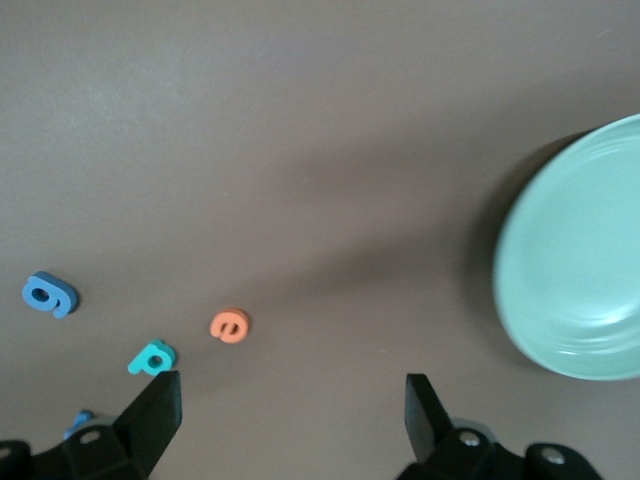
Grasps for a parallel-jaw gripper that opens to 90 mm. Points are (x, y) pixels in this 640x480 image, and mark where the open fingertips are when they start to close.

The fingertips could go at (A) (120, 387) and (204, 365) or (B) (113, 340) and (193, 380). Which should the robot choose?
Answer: B

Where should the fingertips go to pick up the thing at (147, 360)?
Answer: [[140, 329], [162, 378]]

